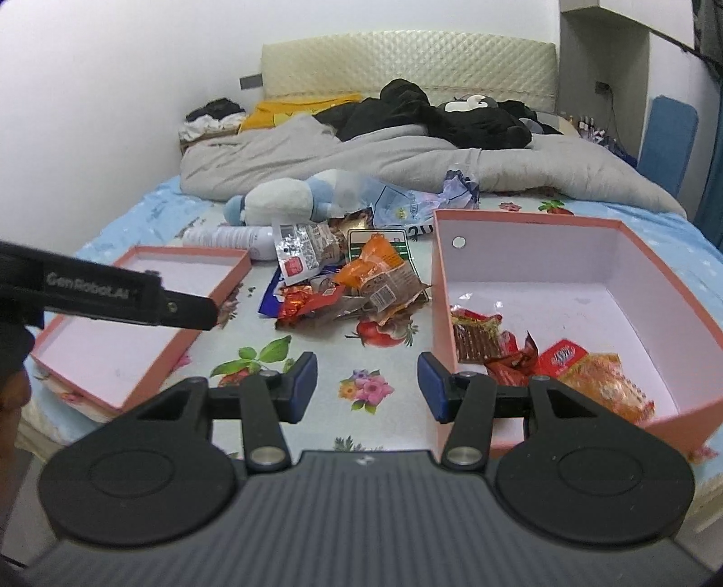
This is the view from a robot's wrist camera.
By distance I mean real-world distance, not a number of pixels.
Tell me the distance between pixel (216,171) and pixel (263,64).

133.3 centimetres.

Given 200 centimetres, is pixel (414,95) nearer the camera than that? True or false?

True.

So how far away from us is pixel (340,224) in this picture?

55.6 centimetres.

